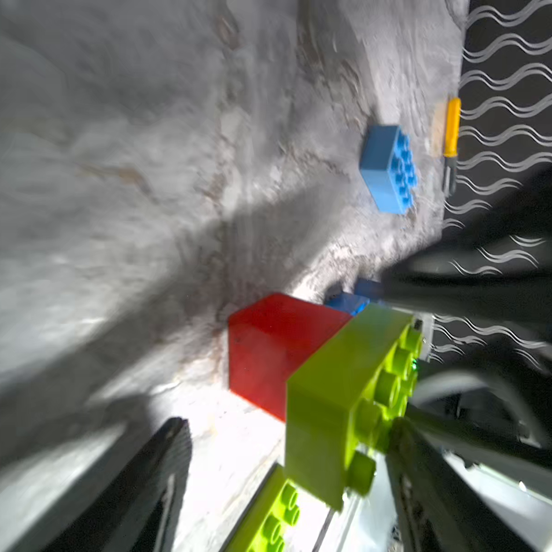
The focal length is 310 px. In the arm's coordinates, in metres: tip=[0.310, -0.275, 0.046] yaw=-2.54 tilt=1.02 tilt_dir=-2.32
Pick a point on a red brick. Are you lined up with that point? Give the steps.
Red brick: pixel (269, 348)
Where the gripper would land, going straight down: (289, 435)
Offset right in the image ≈ 0.013 m (measured in the arm's xy plane; from this camera angle, the point appears left of the landing spot)
Offset up in the image ≈ 0.017 m
Image right, in the arm's axes = (cos(yaw), sin(yaw)) = (cos(-2.54), sin(-2.54)) = (-0.824, -0.566)
Image up, in the arm's axes = (-sin(yaw), cos(yaw)) = (0.566, -0.824)
Move = offset right · image right + offset up · image up = 0.013 · (-0.824, -0.566) + 0.017 · (0.566, -0.824) = (-0.001, -0.021) m
Goal = tip + move = (0.310, -0.275) + (-0.001, -0.021) = (0.309, -0.296) m
Distance to move = √((-0.001)² + (-0.021)²) = 0.021 m
Lined up (within 0.02 m)? 0.021 ≥ 0.02, so no
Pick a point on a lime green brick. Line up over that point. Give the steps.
Lime green brick: pixel (336, 411)
Where the gripper would land, going straight down: (289, 435)
Offset right in the image ≈ -0.006 m (measured in the arm's xy plane; from this camera angle, the point appears right of the landing spot)
Offset up in the image ≈ 0.020 m
Image right, in the arm's axes = (cos(yaw), sin(yaw)) = (cos(-2.54), sin(-2.54)) = (-0.824, -0.566)
Image up, in the arm's axes = (-sin(yaw), cos(yaw)) = (0.566, -0.824)
Move = offset right · image right + offset up · image up = -0.006 · (-0.824, -0.566) + 0.020 · (0.566, -0.824) = (0.016, -0.013) m
Goal = tip + move = (0.310, -0.275) + (0.016, -0.013) = (0.326, -0.288) m
Distance to move = √(0.016² + (-0.013)²) = 0.021 m
Lined up already (within 0.02 m)? 0.021 ≥ 0.02, so no
